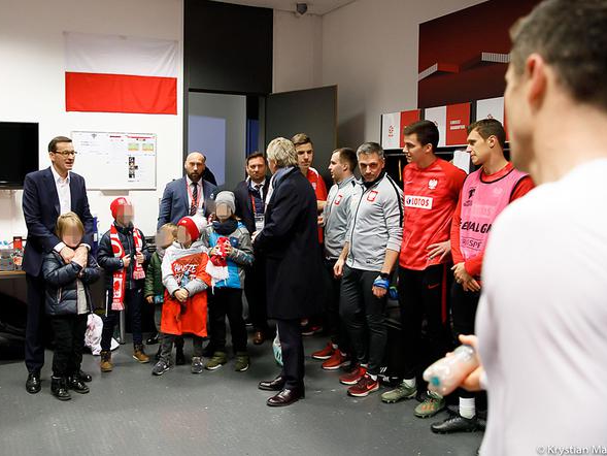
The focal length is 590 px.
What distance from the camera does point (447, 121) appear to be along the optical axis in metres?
4.51

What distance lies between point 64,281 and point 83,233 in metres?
0.43

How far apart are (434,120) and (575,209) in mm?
4165

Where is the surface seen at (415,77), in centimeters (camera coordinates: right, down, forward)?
(99, -132, 519)

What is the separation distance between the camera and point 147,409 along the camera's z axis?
11.4 ft

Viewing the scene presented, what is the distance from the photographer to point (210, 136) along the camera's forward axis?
7.36m

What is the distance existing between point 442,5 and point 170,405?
3728 mm

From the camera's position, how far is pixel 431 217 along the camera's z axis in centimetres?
342

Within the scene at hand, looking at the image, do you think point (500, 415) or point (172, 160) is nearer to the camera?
point (500, 415)

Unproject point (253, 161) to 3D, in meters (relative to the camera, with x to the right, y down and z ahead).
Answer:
(-0.40, -0.53, 4.70)

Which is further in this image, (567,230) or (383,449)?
(383,449)

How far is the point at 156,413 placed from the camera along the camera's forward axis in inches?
134

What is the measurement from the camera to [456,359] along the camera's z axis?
82 centimetres

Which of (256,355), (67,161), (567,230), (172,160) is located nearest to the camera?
(567,230)

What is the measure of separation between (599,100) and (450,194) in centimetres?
282

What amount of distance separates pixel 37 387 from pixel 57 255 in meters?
0.86

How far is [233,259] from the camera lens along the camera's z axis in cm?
411

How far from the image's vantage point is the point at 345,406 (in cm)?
354

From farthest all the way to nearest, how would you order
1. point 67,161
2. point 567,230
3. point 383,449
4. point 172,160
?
1. point 172,160
2. point 67,161
3. point 383,449
4. point 567,230

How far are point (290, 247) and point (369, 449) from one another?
1.20 meters

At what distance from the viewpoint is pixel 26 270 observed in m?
3.70

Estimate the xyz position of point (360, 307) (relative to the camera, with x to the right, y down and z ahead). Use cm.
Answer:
(37, 52, 387)

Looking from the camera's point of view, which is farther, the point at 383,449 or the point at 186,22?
the point at 186,22
